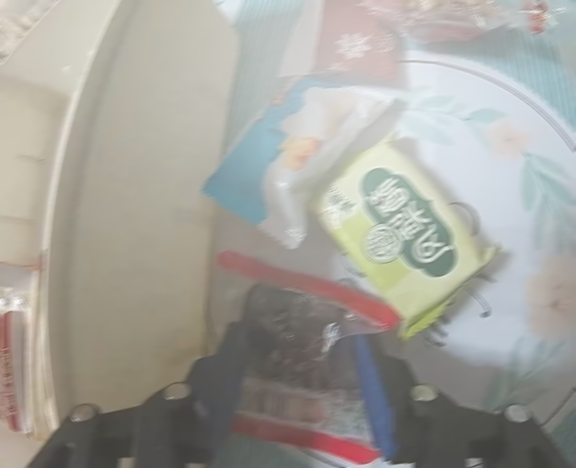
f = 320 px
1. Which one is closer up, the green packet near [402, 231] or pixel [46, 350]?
pixel [46, 350]
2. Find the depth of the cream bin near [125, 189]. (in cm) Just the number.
9.7
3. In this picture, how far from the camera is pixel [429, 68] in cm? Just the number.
12.4
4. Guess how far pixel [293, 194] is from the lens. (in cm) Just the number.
11.4
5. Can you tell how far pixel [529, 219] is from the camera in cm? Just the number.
10.3
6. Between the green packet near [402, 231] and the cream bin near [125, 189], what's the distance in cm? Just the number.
9.5
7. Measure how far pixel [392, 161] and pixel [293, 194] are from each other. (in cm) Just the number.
3.8
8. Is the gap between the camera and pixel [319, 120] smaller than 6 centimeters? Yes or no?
no
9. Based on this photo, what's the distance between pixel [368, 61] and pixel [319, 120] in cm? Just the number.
4.2
